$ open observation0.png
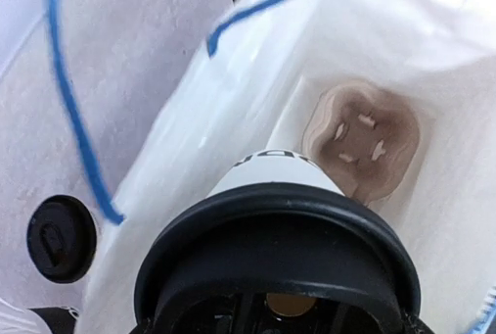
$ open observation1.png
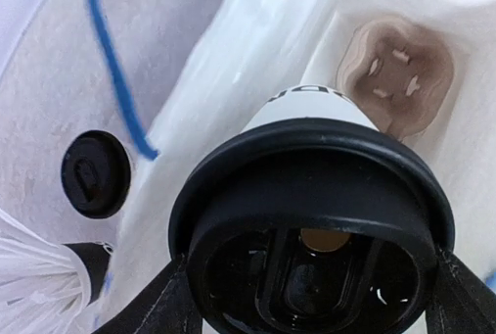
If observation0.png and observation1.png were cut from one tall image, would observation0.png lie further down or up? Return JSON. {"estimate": "up"}
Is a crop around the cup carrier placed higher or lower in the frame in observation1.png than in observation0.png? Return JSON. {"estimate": "higher"}
